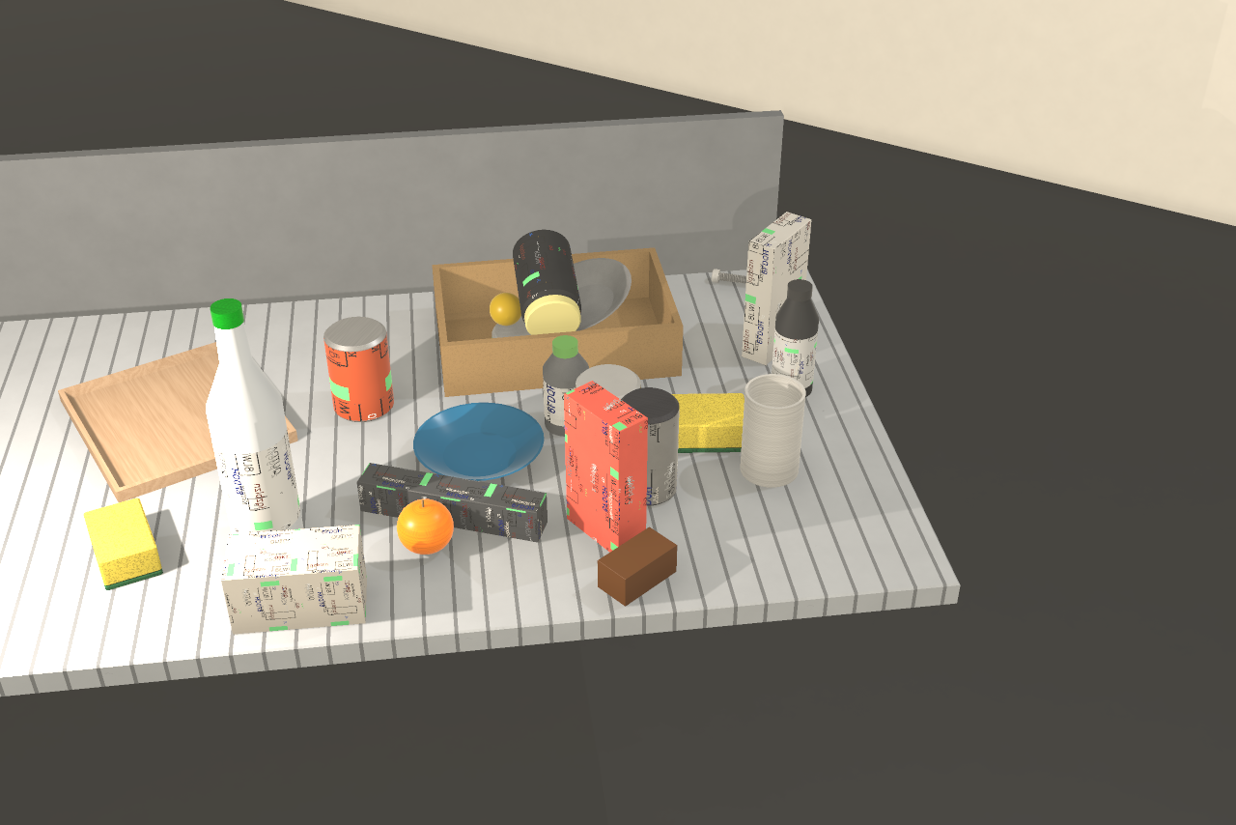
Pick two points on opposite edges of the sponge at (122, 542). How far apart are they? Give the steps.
Actual size ~ 5.9 cm
Opposite edges: (95, 551), (152, 534)
Apparent size = sqrt((152 - 95)**2 + (551 - 534)**2) = 59 px
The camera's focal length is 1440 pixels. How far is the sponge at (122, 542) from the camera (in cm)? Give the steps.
Depth = focal length * actual size / apparent size = 1440 * 5.9 / 59 = 144.0 cm
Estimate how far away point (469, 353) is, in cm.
175.9
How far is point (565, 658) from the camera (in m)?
2.429
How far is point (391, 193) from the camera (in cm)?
214.4
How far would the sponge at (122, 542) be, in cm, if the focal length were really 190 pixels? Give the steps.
Depth = focal length * actual size / apparent size = 190 * 5.9 / 59 = 19.0 cm
